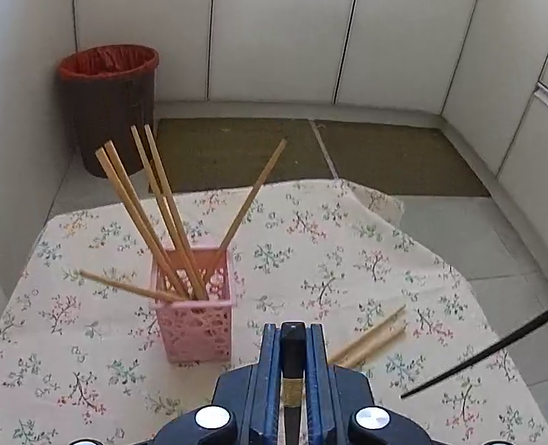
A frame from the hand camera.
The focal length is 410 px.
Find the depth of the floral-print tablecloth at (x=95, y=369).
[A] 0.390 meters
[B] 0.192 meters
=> A
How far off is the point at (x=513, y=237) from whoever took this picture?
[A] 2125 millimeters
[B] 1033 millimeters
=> B
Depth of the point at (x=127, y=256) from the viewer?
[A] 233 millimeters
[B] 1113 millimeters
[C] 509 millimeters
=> C
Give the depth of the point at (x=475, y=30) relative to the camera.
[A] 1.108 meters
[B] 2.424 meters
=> A
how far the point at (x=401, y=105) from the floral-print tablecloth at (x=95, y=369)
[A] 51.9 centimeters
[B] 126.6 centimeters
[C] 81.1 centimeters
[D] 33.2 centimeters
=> B
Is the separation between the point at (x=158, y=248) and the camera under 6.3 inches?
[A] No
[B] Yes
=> A
